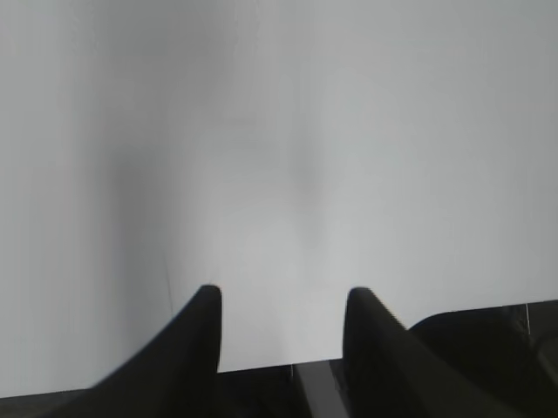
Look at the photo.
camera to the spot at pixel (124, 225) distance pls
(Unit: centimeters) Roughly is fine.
approximately 31 cm
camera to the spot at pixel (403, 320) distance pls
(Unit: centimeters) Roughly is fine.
approximately 32 cm
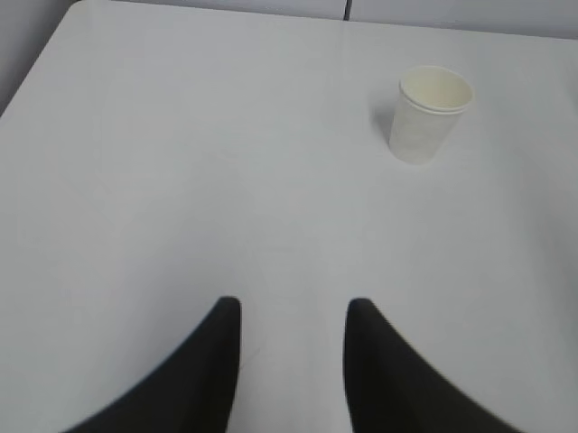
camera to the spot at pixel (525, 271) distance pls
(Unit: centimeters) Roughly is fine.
approximately 42 cm
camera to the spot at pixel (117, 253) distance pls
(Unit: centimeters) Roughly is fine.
approximately 39 cm
